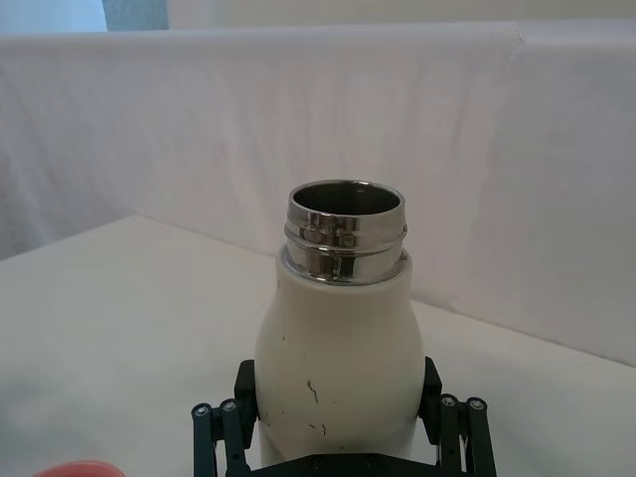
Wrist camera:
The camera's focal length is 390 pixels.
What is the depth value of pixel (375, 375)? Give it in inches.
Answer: 5.1 inches
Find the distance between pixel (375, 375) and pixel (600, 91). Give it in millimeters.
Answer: 315 millimeters
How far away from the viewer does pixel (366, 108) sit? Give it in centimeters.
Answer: 41.0 centimeters
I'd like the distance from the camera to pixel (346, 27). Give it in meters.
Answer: 0.402 meters
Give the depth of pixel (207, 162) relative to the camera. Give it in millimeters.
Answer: 558 millimeters
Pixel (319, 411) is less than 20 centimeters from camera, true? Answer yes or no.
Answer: Yes
